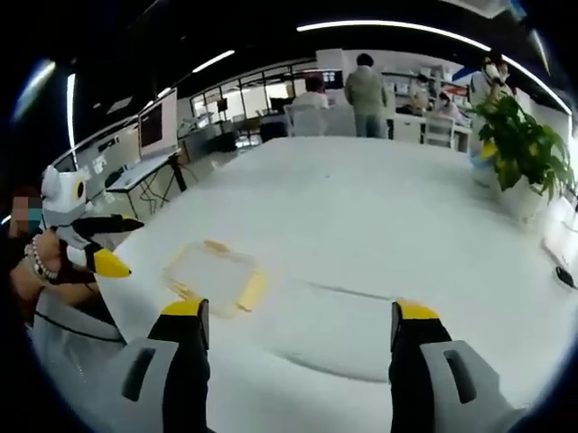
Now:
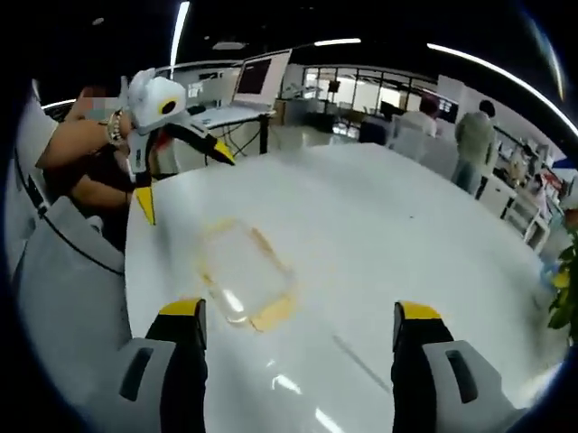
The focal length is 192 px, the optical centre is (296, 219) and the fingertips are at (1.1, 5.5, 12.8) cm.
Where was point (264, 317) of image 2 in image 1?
[248, 297]
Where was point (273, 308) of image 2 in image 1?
[251, 286]
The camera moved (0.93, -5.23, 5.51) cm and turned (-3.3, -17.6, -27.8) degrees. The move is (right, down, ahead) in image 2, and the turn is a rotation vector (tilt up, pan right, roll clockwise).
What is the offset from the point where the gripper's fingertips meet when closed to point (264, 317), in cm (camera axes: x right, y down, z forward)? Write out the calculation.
Same point in image 1: (248, 297)
Lens distortion: too large to triangulate
Depth by eye ≈ 20.8 cm
Right of the camera ≈ -3.9 cm
Down from the camera ≈ 12.0 cm
From the fingertips = (right, down, depth) - fingertips = (-3.9, 12.0, 20.8) - (1.1, 5.5, 12.8) = (-5.0, 6.5, 8.0) cm
Between the fingers? no
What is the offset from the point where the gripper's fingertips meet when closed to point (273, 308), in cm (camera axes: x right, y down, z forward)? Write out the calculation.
Same point in image 1: (251, 286)
Lens distortion: too large to triangulate
Depth by eye ≈ 22.0 cm
Right of the camera ≈ -2.9 cm
Down from the camera ≈ 11.2 cm
From the fingertips = (right, down, depth) - fingertips = (-2.9, 11.2, 22.0) - (1.1, 5.5, 12.8) = (-4.0, 5.7, 9.2) cm
Between the fingers? no
